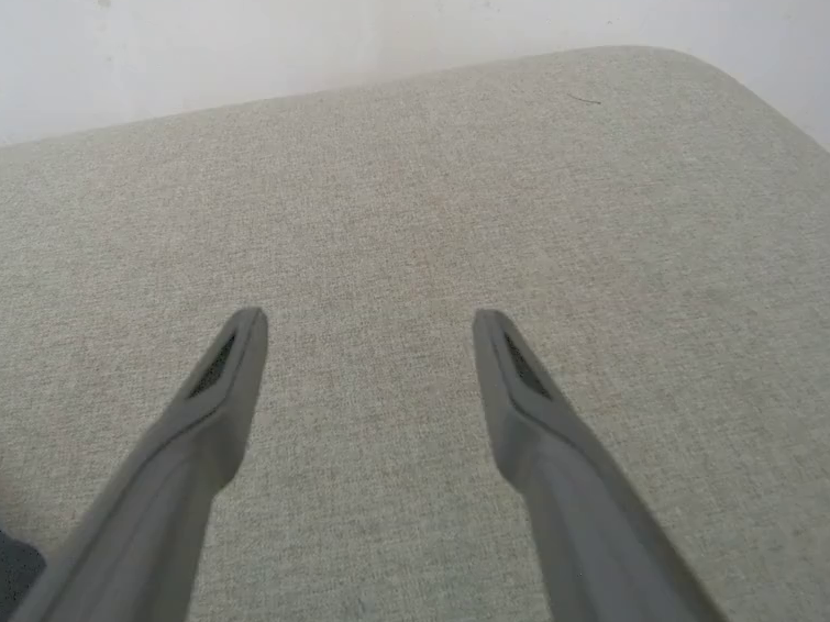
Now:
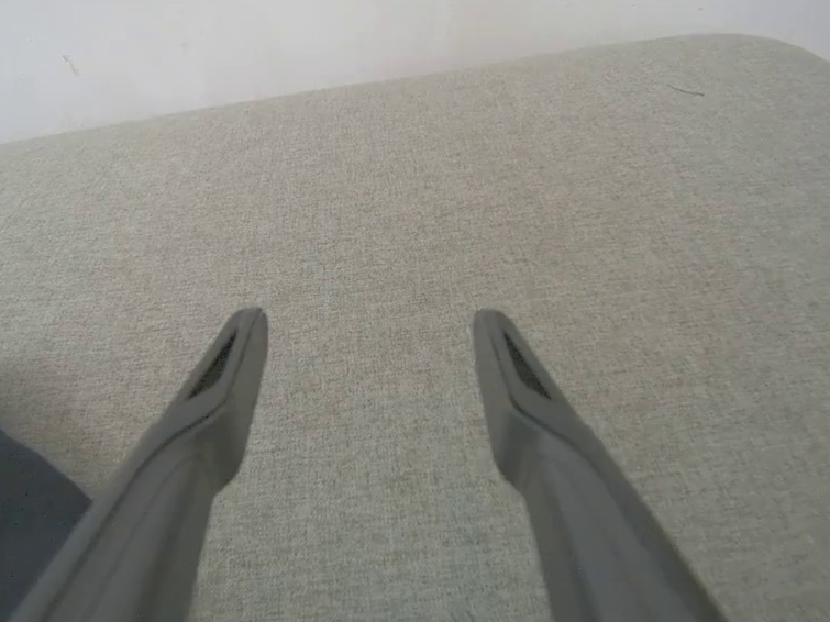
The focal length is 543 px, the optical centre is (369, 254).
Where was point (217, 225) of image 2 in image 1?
[129, 239]
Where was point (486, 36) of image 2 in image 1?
[409, 50]
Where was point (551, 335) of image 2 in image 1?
[447, 332]
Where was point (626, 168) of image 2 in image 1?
[525, 173]
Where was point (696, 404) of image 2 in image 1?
[577, 391]
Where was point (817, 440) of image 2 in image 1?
[685, 418]
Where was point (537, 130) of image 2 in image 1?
[445, 139]
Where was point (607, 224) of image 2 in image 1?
[504, 226]
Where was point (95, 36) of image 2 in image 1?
[15, 52]
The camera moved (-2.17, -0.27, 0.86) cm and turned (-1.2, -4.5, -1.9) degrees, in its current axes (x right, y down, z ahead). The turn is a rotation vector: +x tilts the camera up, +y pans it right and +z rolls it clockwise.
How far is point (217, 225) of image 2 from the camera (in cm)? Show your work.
Same point in image 1: (129, 239)
Lens distortion: small
Corrected for the turn = (129, 239) rotated by (1.2, 4.5, 1.9) degrees = (179, 221)
Disparity in x = 179 − 217 = -38 px
Pixels from centre = 179 − 369 = -190 px
Depth = (focal length × move right − pixels from centre × move ahead) / disparity = (543 × (-2.17) − (-190) × 0.86) / (-38) = (-1178.31 − (-163.4)) / (-38) = -1014.91 / (-38) = 26.7 cm
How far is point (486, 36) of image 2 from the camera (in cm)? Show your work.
Same point in image 1: (409, 50)
Lens distortion: small
Corrected for the turn = (409, 50) rotated by (1.2, 4.5, 1.9) degrees = (460, 37)
Disparity in x = 460 − 486 = -26 px
Pixels from centre = 460 − 369 = 91 px
Depth = (focal length × move right − pixels from centre × move ahead) / disparity = (543 × (-2.17) − 91 × 0.86) / (-26) = (-1178.31 − 78.26) / (-26) = -1256.57 / (-26) = 48.3 cm
